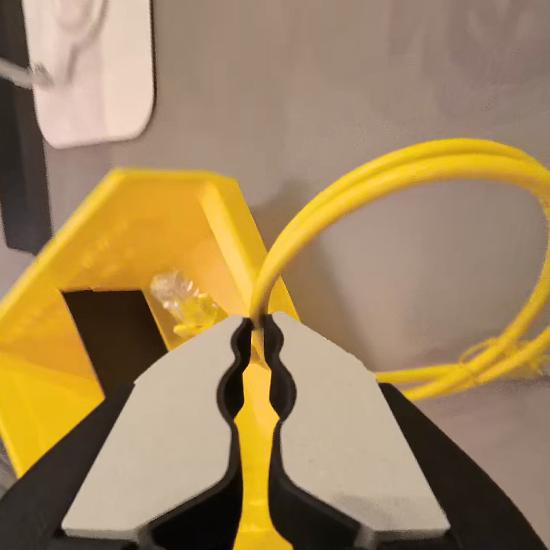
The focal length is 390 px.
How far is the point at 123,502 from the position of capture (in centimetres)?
5.9

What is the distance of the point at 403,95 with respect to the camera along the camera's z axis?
0.23 m

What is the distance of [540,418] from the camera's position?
0.20 metres

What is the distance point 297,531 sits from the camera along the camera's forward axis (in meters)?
0.06

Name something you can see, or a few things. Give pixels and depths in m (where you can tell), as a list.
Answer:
- yellow ethernet cord (445, 157)
- yellow bin (115, 237): 0.247 m

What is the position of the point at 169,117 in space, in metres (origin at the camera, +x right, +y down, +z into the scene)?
(-0.081, -0.112, 0.319)

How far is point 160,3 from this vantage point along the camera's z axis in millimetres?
314

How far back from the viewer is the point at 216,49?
0.952ft

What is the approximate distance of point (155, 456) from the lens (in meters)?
0.07

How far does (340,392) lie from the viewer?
0.09 metres

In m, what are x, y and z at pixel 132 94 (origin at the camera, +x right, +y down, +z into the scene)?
(-0.113, -0.134, 0.333)
